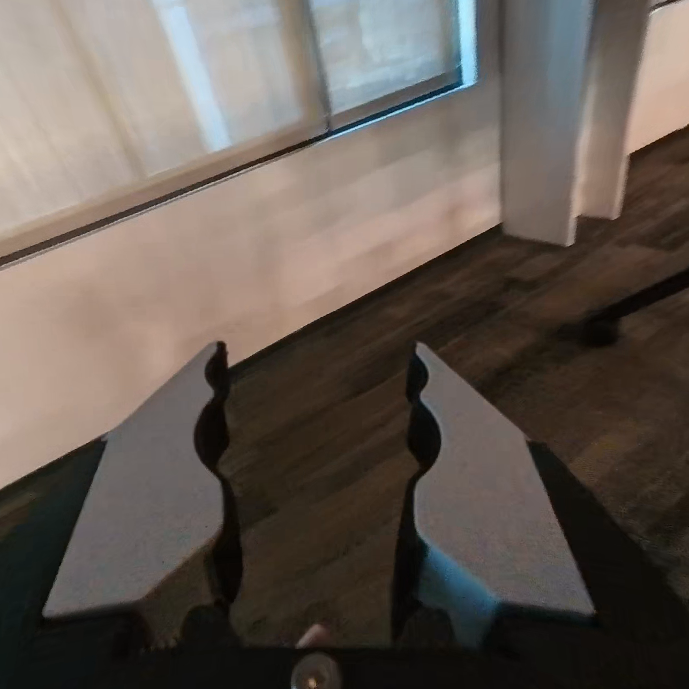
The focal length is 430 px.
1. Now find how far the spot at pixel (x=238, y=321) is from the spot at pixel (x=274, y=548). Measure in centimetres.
99.2 centimetres or so.
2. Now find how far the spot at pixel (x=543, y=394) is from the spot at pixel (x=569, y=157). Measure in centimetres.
122.0 centimetres or so.
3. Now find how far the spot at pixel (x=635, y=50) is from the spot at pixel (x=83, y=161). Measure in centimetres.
222.6 centimetres or so.
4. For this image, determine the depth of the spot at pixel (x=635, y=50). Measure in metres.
Depth: 2.015 metres.
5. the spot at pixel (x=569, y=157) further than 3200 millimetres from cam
nope
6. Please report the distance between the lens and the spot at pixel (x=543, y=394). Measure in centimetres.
Looks like 142.0 centimetres.
